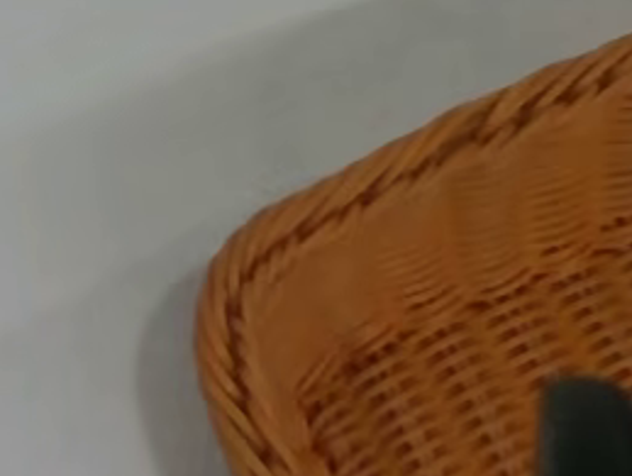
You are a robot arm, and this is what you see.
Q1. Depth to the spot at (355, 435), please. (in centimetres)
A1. 43.0 cm

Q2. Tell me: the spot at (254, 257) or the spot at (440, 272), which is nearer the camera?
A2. the spot at (254, 257)

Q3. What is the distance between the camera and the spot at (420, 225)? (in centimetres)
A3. 40.2 cm

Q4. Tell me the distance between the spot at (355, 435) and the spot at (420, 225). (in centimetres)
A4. 6.8 cm

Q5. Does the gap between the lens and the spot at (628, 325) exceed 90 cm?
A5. no

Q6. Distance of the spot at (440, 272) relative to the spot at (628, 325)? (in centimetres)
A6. 6.5 cm

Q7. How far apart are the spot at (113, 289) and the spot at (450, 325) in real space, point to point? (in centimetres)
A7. 10.0 cm

